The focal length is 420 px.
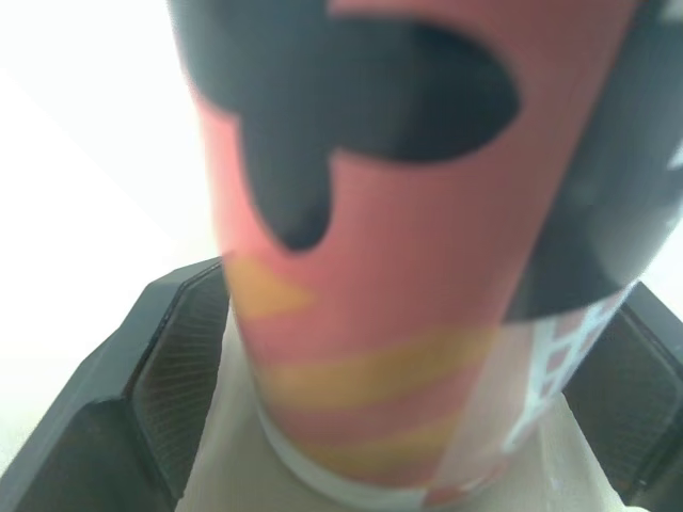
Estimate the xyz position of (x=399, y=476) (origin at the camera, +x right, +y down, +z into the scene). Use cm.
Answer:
(0.9, 3.4, 6.4)

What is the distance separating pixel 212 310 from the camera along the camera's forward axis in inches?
3.01

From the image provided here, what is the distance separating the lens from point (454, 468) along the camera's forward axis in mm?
65

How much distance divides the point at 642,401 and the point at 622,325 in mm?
11

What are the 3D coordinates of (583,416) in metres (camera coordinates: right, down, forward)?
(0.041, 0.028, 0.071)

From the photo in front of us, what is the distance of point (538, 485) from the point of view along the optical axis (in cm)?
7.6

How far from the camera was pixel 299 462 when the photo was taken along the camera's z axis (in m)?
0.072

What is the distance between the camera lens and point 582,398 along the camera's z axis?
0.071 m

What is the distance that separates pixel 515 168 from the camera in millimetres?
51

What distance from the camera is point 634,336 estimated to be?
0.062m

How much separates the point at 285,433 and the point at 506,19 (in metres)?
0.066

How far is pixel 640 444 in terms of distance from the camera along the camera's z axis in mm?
61

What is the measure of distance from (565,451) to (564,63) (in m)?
0.069

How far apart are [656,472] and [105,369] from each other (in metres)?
0.080

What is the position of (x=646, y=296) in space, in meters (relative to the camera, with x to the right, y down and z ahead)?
(0.049, 0.007, 0.067)

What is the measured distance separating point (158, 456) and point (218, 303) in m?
0.028

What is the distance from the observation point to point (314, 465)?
0.227 ft

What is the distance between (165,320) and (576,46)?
64mm
